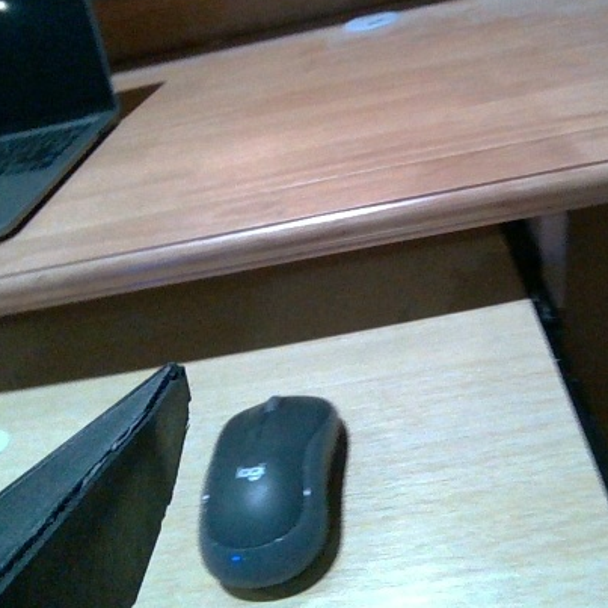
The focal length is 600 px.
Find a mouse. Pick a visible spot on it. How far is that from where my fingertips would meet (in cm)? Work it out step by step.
Where the fingertips would meet: at (426, 388), depth: about 10.0 cm
Mouse: at (270, 492), depth: about 23.3 cm
Forward = object depth - fingertip depth = 23.3 - 10.0 = 13.3 cm
Right of the fingertips: about -5.0 cm
Down from the fingertips: about 7.1 cm
Distance = sqrt(forward^2 + right^2 + down^2) = sqrt(13.3^2 + (-5.0)^2 + 7.1^2) = 15.9 cm
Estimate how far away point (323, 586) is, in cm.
23.2
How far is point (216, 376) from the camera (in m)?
0.35
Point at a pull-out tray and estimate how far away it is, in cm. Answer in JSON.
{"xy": [448, 524], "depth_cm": 24.2}
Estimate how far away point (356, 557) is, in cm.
23.9
